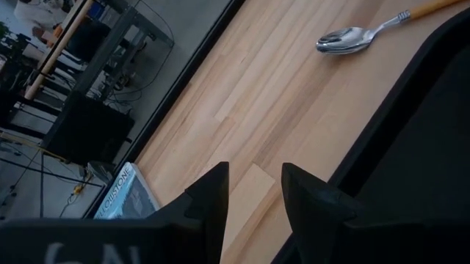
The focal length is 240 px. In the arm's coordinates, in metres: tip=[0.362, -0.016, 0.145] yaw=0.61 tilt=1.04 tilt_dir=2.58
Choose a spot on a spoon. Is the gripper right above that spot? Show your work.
Spoon: at (345, 41)
Spot straight below the gripper: (339, 229)
Error right in the picture ≈ 0.058 m
Error up in the picture ≈ 0.196 m
Picture right, in the arm's axes = (cos(yaw), sin(yaw)) = (cos(0.61), sin(0.61)) = (0.820, 0.573)
Picture up, in the arm's axes = (-sin(yaw), cos(yaw)) = (-0.573, 0.820)
Move = error right · picture right + error up · picture up = 0.058 · (0.820, 0.573) + 0.196 · (-0.573, 0.820) = (-0.065, 0.194) m
Goal = tip + move = (0.362, -0.016) + (-0.065, 0.194) = (0.297, 0.178) m
Distance to move = √((-0.065)² + 0.194²) = 0.205 m
Lined up (within 0.02 m)? 0.205 ≥ 0.02, so no
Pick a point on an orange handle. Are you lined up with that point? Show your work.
Orange handle: at (420, 11)
Spot straight below the gripper: (339, 229)
Error right in the picture ≈ 0.135 m
Error up in the picture ≈ 0.203 m
Picture right, in the arm's axes = (cos(yaw), sin(yaw)) = (cos(0.61), sin(0.61)) = (0.820, 0.573)
Picture up, in the arm's axes = (-sin(yaw), cos(yaw)) = (-0.573, 0.820)
Move = error right · picture right + error up · picture up = 0.135 · (0.820, 0.573) + 0.203 · (-0.573, 0.820) = (-0.006, 0.244) m
Goal = tip + move = (0.362, -0.016) + (-0.006, 0.244) = (0.356, 0.228) m
Distance to move = √((-0.006)² + 0.244²) = 0.244 m
Lined up (within 0.02 m)? 0.244 ≥ 0.02, so no
